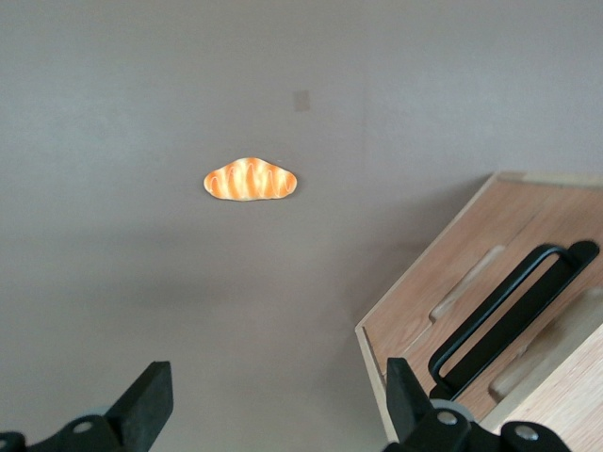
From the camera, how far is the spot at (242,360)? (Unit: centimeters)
61.2
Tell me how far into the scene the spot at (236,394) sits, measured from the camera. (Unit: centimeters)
62.4
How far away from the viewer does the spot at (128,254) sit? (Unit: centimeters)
57.5
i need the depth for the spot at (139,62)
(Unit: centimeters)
52.2
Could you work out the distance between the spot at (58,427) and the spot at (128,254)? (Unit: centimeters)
34.6
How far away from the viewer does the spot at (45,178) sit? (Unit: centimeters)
55.1
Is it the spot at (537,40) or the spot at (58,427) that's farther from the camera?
spot at (58,427)
